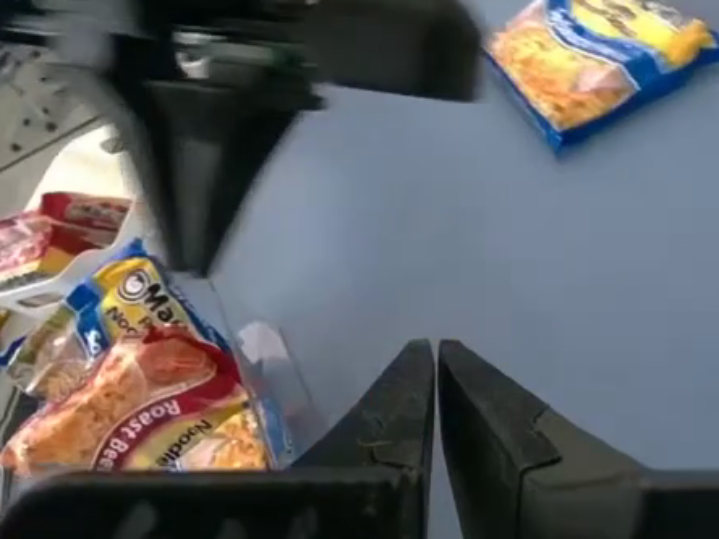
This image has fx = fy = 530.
**How far does the camera sit from pixel column 221, row 159?
A: 7.8 centimeters
B: 17.0 centimeters
C: 11.5 centimeters**
B

**camera to pixel column 314, row 392 distance pls
A: 116.0 centimeters
B: 215.9 centimeters
C: 62.3 centimeters
D: 33.4 centimeters**
D

**If I'm looking through this camera, how far away is pixel column 546, row 491?
A: 0.6 centimeters
B: 5.0 centimeters
C: 2.4 centimeters
D: 1.2 centimeters**
B

